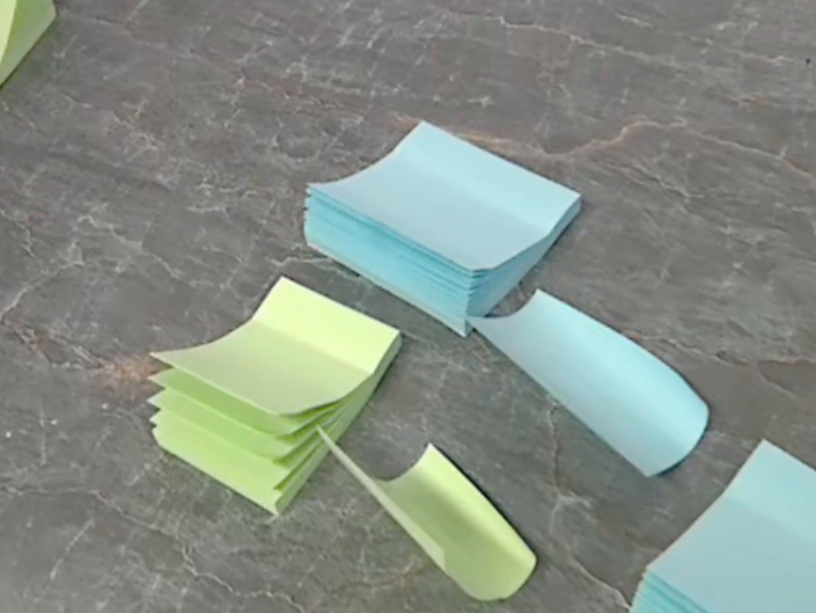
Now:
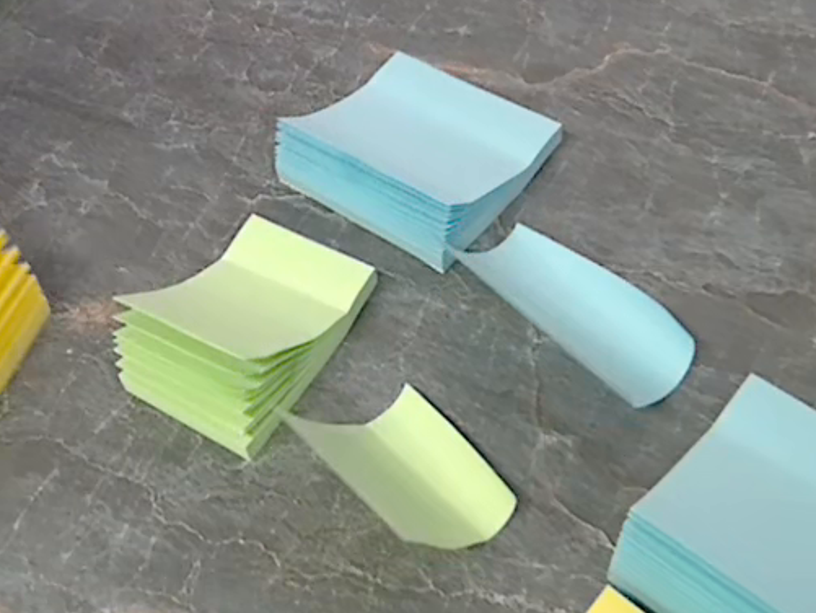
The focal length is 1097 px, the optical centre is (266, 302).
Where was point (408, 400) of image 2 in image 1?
[430, 459]
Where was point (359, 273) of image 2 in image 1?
[384, 335]
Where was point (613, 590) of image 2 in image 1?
out of view
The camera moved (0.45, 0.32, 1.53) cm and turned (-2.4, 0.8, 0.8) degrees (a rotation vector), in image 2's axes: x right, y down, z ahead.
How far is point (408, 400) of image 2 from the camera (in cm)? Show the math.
Same point in image 1: (430, 459)
Lens distortion: small, but non-square pixels can throw off triangulation
Depth by eye ≈ 34.4 cm
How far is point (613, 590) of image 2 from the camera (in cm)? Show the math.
Same point in image 1: out of view, so can't triangulate
Depth by eye ≈ 29.8 cm
